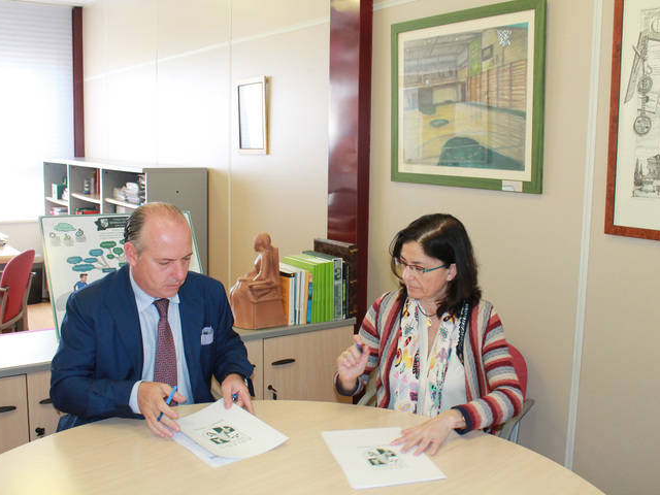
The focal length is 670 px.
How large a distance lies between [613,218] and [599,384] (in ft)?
2.15

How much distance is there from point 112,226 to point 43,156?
5.27m

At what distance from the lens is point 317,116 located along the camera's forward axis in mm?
3964

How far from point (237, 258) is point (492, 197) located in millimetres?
2334

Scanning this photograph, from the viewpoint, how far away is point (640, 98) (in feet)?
7.81

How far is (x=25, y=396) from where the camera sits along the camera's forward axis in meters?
2.60

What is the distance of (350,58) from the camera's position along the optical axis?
3.58 metres

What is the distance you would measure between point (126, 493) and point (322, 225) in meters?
2.57

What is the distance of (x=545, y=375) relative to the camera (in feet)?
9.27

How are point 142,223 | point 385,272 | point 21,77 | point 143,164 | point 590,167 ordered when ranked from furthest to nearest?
point 21,77
point 143,164
point 385,272
point 590,167
point 142,223

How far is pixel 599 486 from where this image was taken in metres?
2.65

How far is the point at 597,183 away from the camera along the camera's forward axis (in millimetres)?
2562

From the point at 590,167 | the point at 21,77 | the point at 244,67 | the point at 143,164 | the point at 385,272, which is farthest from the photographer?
the point at 21,77

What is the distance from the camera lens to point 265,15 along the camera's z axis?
4.32 metres

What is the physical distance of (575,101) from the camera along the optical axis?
2611 mm

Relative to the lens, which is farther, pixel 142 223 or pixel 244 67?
pixel 244 67

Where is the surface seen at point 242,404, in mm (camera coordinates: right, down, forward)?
(-275, 496, 2105)

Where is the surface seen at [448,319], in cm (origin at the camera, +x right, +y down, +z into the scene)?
(41, 25, 231)

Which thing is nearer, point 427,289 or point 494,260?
point 427,289

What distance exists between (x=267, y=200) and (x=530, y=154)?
6.92ft

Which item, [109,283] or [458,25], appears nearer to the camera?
[109,283]

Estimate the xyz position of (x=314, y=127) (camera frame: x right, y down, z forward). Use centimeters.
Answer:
(-10, -72, 400)

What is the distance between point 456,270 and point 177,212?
3.16ft
